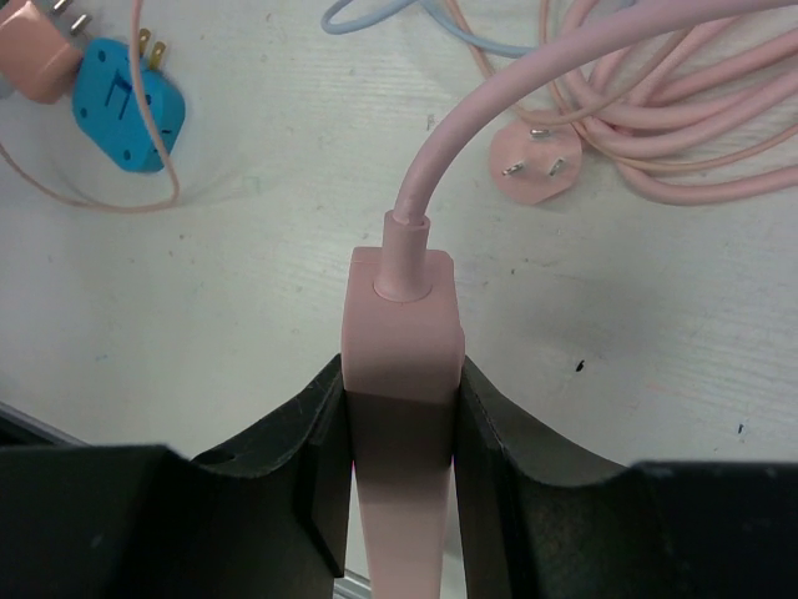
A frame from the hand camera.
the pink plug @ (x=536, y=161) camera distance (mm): 202
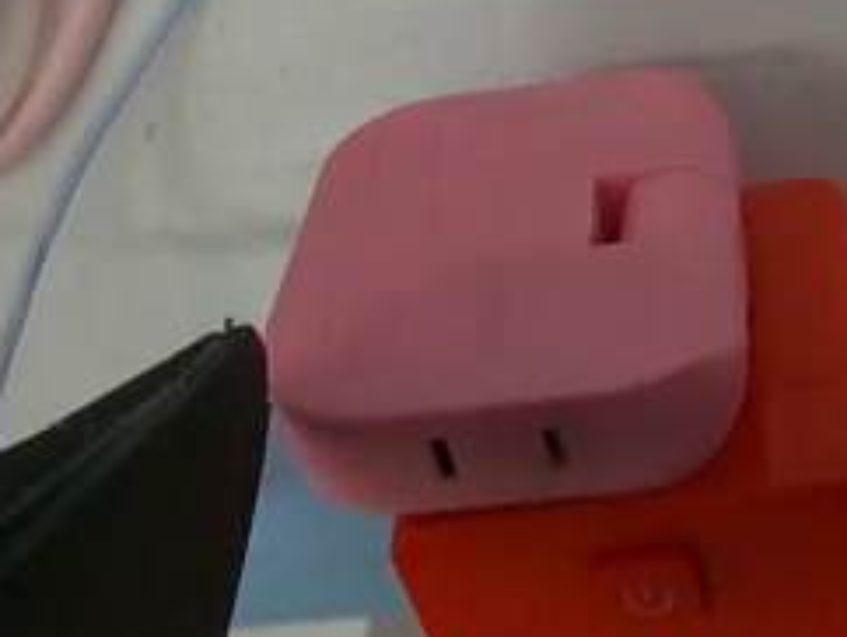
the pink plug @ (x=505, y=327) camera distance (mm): 155
